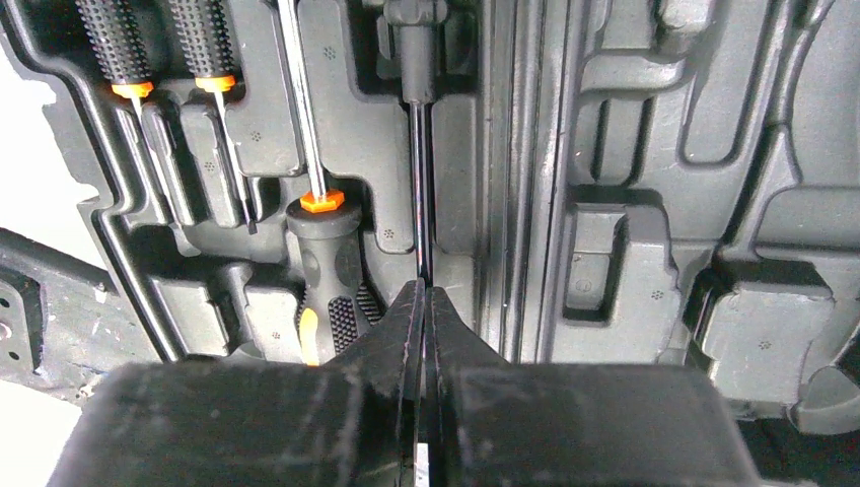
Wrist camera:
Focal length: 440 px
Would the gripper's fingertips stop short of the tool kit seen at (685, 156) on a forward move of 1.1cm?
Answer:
Yes
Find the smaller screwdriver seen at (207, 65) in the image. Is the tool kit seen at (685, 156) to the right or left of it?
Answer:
Right
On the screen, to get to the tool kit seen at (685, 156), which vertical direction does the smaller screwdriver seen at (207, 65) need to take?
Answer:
Down
